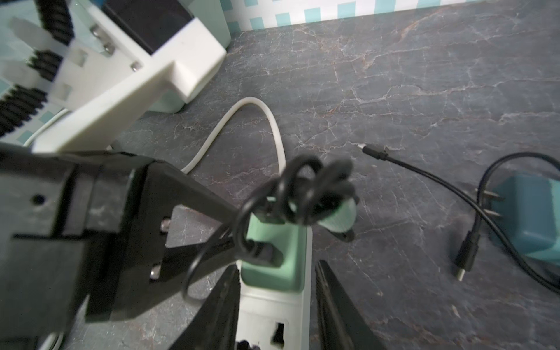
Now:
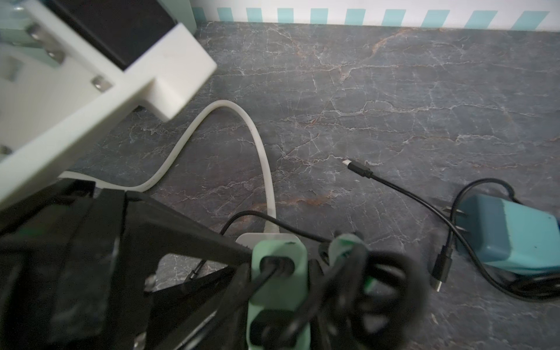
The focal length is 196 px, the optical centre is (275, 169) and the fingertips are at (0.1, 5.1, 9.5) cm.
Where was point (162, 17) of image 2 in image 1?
[181, 12]
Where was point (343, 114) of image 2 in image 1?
[364, 101]
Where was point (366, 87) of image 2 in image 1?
[392, 73]
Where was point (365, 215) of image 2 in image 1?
[380, 200]
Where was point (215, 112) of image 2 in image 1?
[242, 108]
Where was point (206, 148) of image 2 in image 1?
[232, 140]
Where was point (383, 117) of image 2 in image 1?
[409, 101]
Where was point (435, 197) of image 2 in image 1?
[466, 182]
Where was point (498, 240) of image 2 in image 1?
[539, 224]
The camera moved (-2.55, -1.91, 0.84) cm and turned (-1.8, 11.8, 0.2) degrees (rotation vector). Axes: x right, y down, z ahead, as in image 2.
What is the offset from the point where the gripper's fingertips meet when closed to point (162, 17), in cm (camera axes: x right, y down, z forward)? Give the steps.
Match in image 1: (181, 12)
Lens distortion: small
With the camera's turn undone = (181, 12) rotated by (1.8, -11.8, -0.2) degrees = (120, -21)
Parallax in x = 120 - 162 = -42 px
Pixels from centre = 120 - 275 = -155 px
Depth = (focal length * move right - pixels from centre * move ahead) / parallax = (196 * (-2.55) - (-155) * 0.84) / (-42) = (-499.8 - (-130.2)) / (-42) = -369.6 / (-42) = 8.8 cm
Right of the camera ≈ -5.1 cm
Down from the camera ≈ -6.4 cm
From the fingertips = (right, down, depth) - fingertips = (-5.1, -6.4, 8.8) - (0.1, 5.1, 9.5) = (-5.2, -11.5, -0.7) cm
Between the fingers? no
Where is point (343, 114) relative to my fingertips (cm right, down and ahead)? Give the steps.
Match in image 1: (364, 101)
Lens distortion: small
With the camera's turn undone = (364, 101) rotated by (1.8, -11.8, -0.2) degrees = (319, 99)
Parallax in x = 319 - 343 = -24 px
Pixels from centre = 319 - 275 = 44 px
Depth = (focal length * move right - pixels from centre * move ahead) / parallax = (196 * (-2.55) - 44 * 0.84) / (-24) = (-499.8 - 36.96) / (-24) = -536.76 / (-24) = 22.4 cm
Right of the camera ≈ 7.8 cm
Down from the camera ≈ -5.9 cm
From the fingertips = (right, down, depth) - fingertips = (7.8, -5.9, 22.4) - (0.1, 5.1, 9.5) = (7.7, -11.0, 12.9) cm
Between the fingers? no
